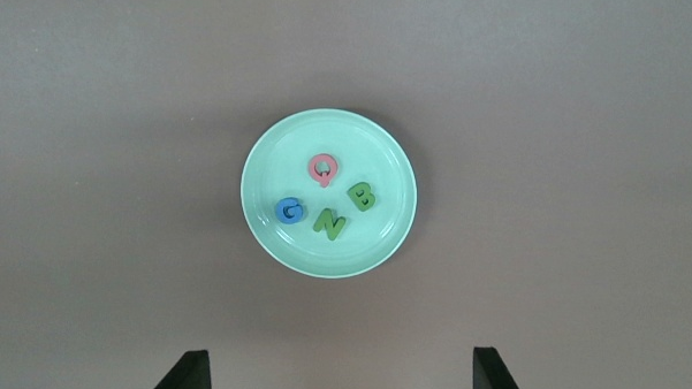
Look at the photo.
left/right shift for the green plate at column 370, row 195 (mm; count right as positive) = 13
the green plate vertical misalignment, end effector frame (mm; count down as positive) = -18
